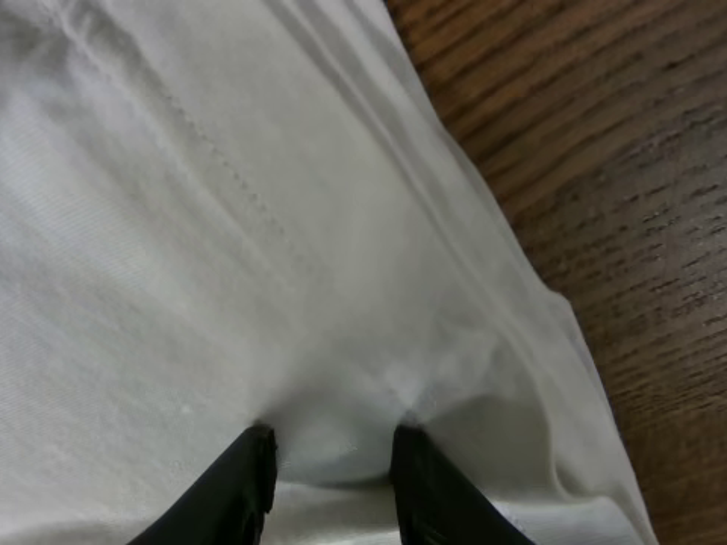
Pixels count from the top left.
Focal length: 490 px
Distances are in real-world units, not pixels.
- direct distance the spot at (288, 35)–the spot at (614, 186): 5.5 centimetres.
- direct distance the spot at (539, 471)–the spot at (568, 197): 5.3 centimetres.
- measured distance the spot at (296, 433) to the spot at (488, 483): 3.9 centimetres.
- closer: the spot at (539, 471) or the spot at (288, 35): The spot at (288, 35).
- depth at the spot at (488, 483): 9.8 centimetres.
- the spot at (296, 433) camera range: 9.6 centimetres.
